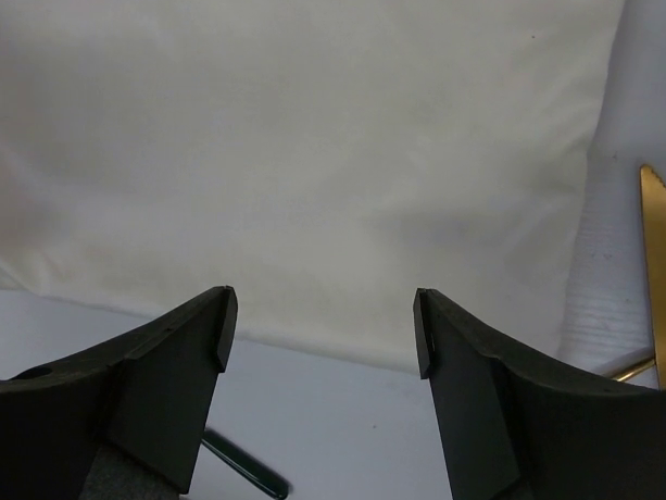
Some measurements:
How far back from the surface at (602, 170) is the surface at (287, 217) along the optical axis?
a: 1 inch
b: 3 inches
b
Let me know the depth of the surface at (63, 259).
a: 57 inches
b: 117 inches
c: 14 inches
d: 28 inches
c
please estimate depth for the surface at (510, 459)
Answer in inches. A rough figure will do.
3 inches
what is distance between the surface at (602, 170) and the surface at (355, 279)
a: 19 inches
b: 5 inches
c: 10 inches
b
